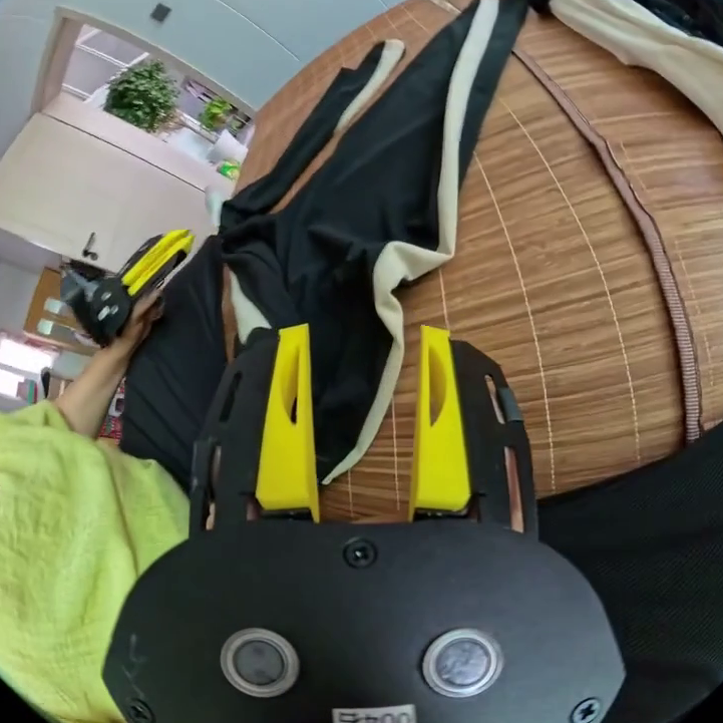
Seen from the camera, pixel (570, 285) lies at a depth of 7 inches.
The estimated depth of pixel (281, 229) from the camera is 14 inches.
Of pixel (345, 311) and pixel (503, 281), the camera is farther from pixel (345, 311).
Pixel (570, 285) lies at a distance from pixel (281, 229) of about 14 inches.
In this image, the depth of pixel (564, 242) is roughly 7 inches.
